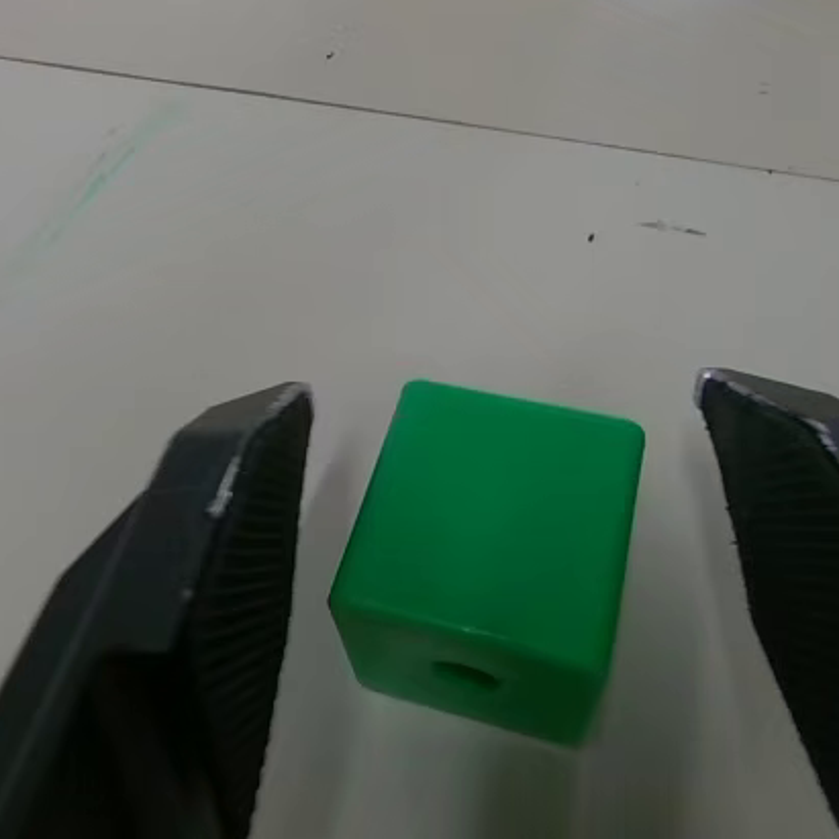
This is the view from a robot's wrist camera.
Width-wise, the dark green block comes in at 28 millimeters.
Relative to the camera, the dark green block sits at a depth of 83 millimeters.
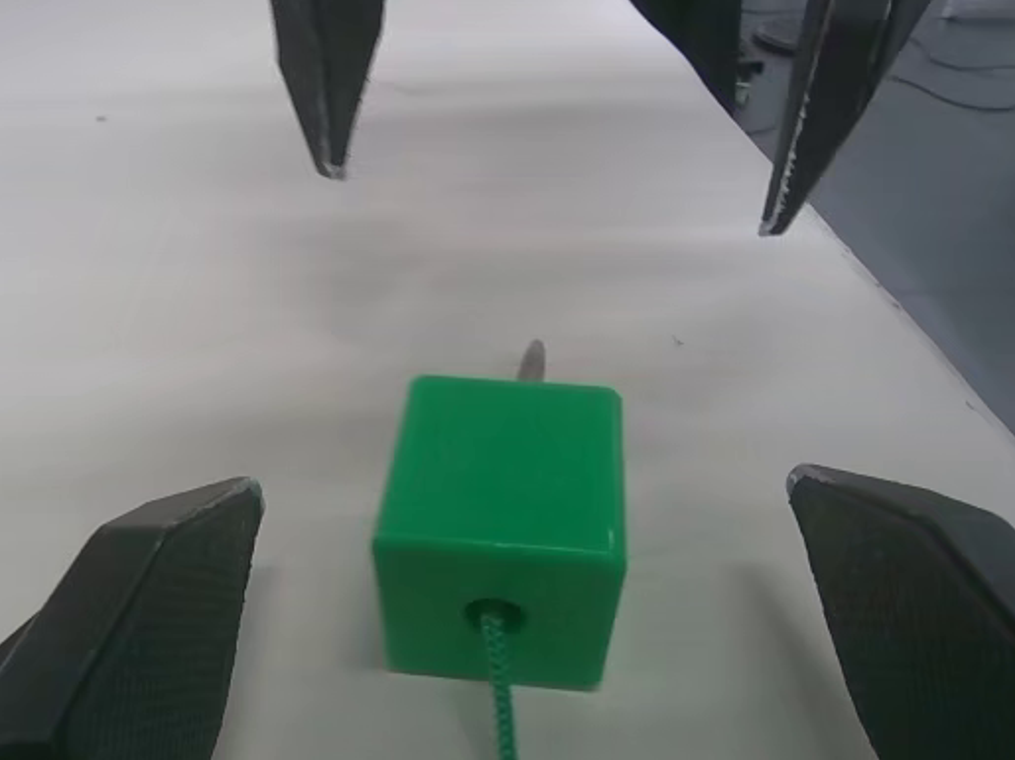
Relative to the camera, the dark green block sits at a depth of 87 millimeters.
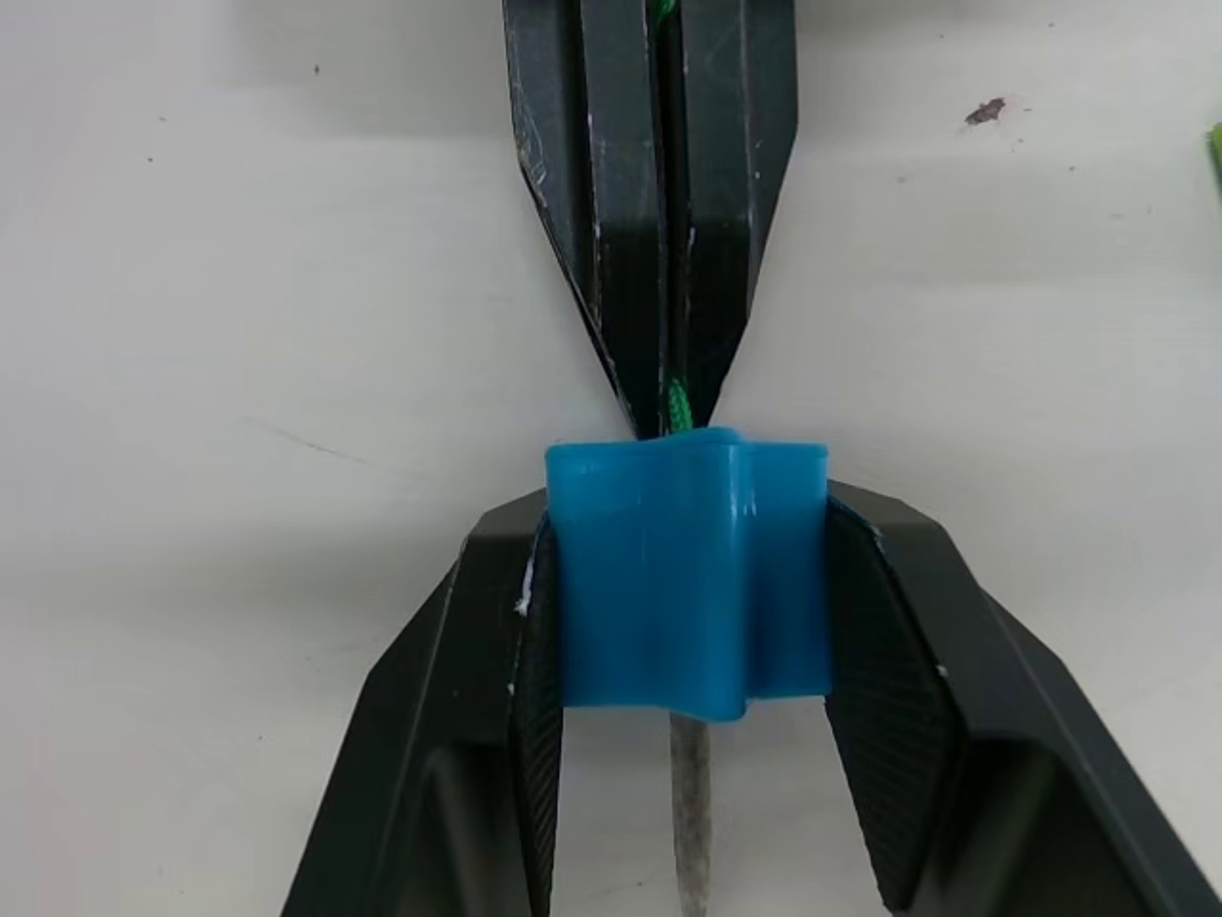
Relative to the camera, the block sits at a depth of 77 millimeters.
